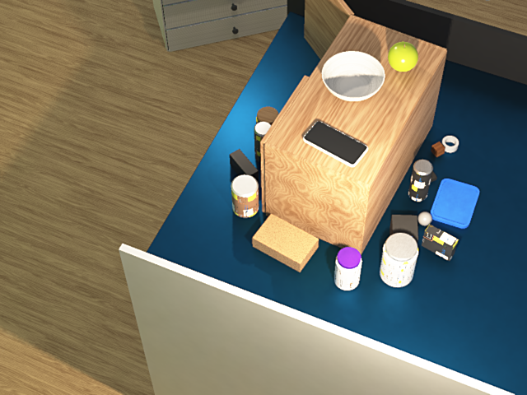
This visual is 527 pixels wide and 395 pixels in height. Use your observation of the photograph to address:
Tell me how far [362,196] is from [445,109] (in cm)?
65.1

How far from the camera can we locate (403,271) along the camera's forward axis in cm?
261.4

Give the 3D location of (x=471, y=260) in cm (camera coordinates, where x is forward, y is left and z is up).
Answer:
(272.9, -56.3, -17.1)

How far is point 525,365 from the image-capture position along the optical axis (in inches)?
100.43

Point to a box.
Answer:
(285,242)

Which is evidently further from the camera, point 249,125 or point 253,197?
point 249,125

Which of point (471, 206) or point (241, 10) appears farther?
point (241, 10)

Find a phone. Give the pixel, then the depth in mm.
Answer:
[335,143], 2544 mm

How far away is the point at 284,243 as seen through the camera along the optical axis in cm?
271.3

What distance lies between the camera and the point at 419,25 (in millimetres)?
3076

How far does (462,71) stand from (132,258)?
121.6cm

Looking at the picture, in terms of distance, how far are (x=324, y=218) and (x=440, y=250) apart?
329 mm

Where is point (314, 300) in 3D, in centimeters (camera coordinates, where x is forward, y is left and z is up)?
(266.5, -13.4, -27.3)

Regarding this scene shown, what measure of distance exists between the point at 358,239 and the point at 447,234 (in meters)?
0.239

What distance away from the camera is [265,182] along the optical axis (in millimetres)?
2688

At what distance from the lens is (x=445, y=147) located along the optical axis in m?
2.913

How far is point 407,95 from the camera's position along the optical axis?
2641 millimetres

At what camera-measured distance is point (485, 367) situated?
255.0cm

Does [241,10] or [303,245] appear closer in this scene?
[303,245]
